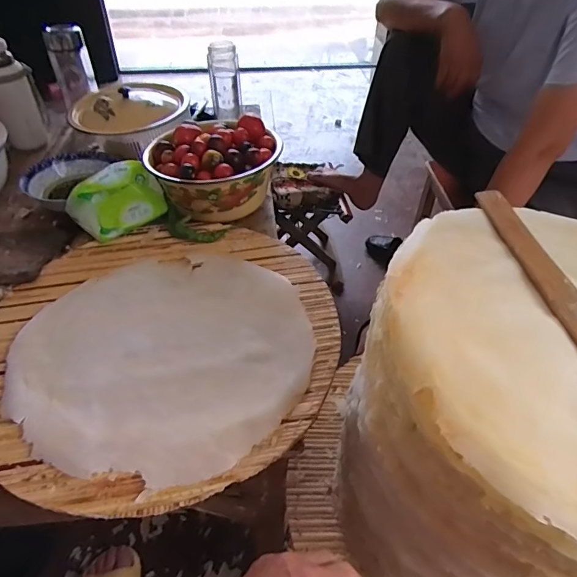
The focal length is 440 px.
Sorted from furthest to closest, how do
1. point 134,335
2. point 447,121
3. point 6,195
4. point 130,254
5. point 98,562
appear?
point 447,121, point 6,195, point 98,562, point 130,254, point 134,335

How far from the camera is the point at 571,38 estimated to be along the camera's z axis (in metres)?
0.749

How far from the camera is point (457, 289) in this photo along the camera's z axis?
0.412 metres

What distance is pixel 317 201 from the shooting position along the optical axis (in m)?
1.276

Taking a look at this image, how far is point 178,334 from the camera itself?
0.545m

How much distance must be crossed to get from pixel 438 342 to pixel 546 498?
126 mm

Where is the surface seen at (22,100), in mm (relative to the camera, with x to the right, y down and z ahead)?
(-616, -434, 1009)

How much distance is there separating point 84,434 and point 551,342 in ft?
1.485

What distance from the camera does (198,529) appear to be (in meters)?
0.853

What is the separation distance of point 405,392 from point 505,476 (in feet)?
0.290

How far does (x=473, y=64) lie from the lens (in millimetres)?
870

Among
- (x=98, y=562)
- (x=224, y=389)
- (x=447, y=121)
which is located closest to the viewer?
(x=224, y=389)

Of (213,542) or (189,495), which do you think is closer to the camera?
(189,495)

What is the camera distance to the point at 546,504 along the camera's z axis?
0.285 metres

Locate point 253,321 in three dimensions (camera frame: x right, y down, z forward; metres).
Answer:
(-0.045, 0.042, 0.562)

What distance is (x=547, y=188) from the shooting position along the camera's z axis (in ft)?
3.225

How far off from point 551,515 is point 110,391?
42.7cm

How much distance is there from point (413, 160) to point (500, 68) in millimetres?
1079

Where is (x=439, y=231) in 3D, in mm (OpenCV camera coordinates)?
(156, -59, 468)

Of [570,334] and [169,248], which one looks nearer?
[570,334]

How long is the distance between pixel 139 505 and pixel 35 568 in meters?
0.607

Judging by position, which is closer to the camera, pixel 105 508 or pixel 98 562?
pixel 105 508

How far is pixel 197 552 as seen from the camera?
82.9cm
